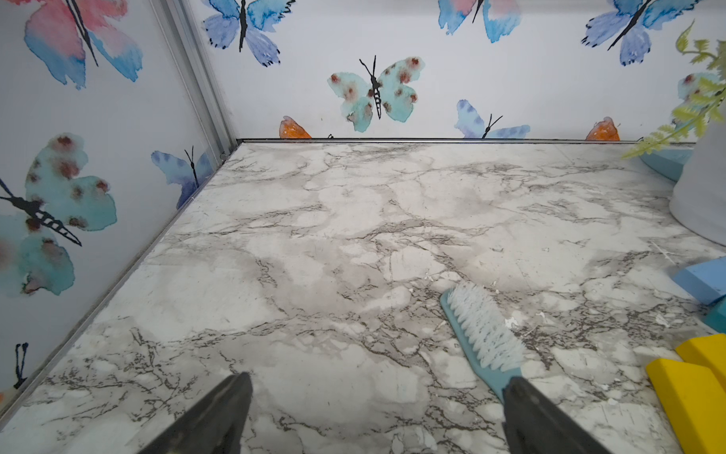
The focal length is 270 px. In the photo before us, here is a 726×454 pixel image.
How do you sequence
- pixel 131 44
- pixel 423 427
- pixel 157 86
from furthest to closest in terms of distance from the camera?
1. pixel 157 86
2. pixel 131 44
3. pixel 423 427

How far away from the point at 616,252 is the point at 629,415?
0.154 m

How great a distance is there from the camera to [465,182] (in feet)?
1.168

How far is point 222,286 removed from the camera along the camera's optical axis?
0.811 feet

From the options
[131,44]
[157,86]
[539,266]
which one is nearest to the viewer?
[539,266]

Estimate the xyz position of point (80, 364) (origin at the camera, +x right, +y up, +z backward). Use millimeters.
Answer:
(-209, -95, -202)

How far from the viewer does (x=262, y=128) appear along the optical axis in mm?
483

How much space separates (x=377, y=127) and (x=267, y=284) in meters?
0.331

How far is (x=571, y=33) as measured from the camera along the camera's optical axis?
38.1 cm

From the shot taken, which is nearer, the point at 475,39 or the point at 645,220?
the point at 645,220

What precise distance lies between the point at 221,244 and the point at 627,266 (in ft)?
1.329

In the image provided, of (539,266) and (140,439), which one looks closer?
(140,439)

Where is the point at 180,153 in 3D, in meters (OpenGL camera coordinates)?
(-0.272, 0.102, -0.412)

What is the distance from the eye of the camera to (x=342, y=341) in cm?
20.5

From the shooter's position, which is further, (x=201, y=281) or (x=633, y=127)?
(x=633, y=127)

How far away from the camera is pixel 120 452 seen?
162mm

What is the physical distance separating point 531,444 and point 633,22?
1.801ft

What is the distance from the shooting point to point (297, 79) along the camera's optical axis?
1.422 feet

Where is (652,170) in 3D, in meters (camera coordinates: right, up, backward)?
(0.408, 0.075, -0.363)

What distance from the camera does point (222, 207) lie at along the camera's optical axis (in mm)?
337

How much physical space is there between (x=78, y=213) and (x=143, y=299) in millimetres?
130

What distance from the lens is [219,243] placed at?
11.38 inches

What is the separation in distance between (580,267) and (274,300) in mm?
285
